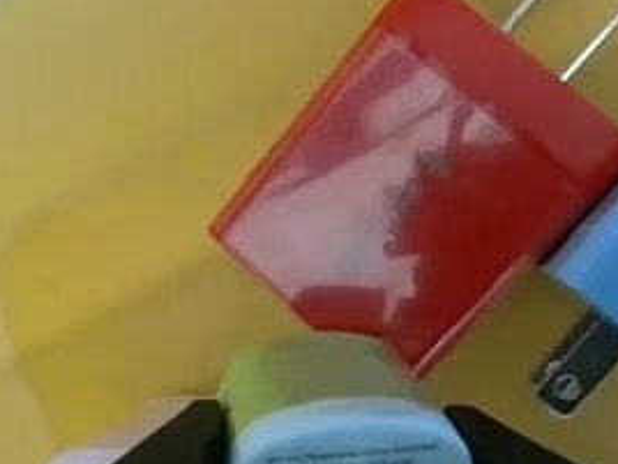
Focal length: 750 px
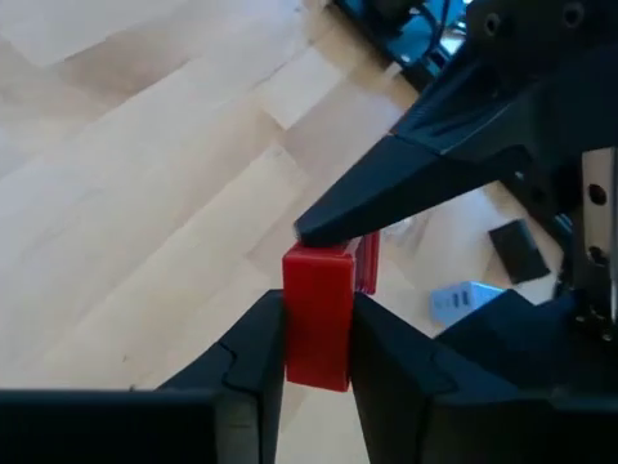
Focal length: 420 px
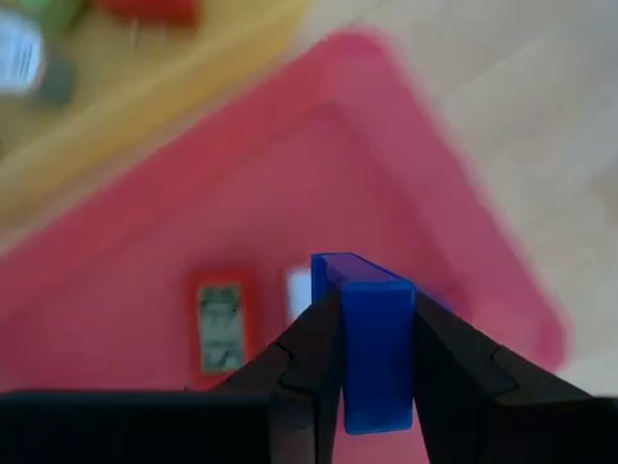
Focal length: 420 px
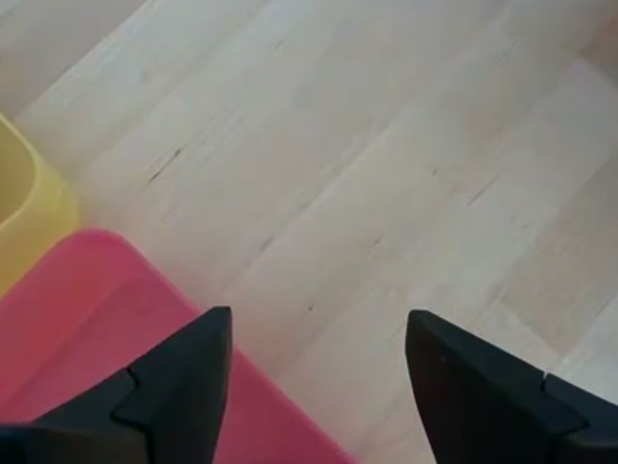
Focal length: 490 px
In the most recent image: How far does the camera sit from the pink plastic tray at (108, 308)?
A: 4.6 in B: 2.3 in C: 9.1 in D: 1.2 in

C

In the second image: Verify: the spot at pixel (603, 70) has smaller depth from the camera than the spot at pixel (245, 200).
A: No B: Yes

B

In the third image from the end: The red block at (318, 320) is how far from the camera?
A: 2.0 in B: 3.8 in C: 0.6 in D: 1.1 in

B

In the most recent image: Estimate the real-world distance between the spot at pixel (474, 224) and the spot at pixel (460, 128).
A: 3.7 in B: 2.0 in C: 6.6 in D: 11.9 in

B

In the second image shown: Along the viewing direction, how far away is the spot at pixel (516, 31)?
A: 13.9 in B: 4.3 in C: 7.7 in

B

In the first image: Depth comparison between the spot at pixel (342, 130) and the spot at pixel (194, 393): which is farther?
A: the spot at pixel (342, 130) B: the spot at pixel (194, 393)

B

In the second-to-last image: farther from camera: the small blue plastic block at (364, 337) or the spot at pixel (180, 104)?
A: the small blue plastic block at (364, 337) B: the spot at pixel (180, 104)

B

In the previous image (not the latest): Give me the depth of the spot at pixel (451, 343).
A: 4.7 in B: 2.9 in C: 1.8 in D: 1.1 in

B

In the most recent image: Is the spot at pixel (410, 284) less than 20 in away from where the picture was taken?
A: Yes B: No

A

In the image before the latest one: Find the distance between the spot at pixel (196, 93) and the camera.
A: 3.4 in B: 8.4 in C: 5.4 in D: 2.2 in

B

